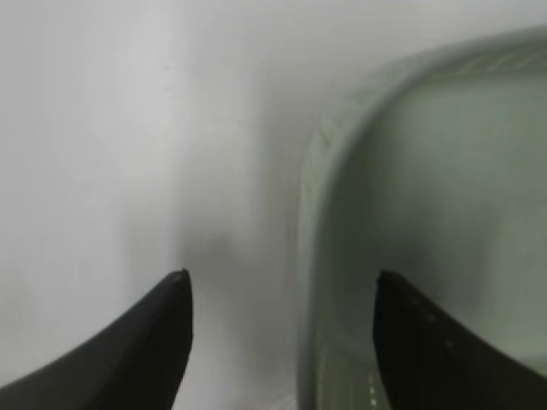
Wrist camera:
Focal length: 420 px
Relative to the camera, the point at (118, 374) sits at a depth of 2.8 inches.
Relative to the camera, the point at (492, 350) sits at a depth of 3.2 inches.
Relative to the camera, the point at (100, 104) sits at a depth of 6.1 inches.
Relative to the camera, the point at (431, 176) sits at a depth of 6.4 inches.
Relative to the camera, the point at (66, 370) sits at a depth of 2.8 inches.
Relative to the camera, the point at (355, 21) sits at a depth of 6.0 inches.
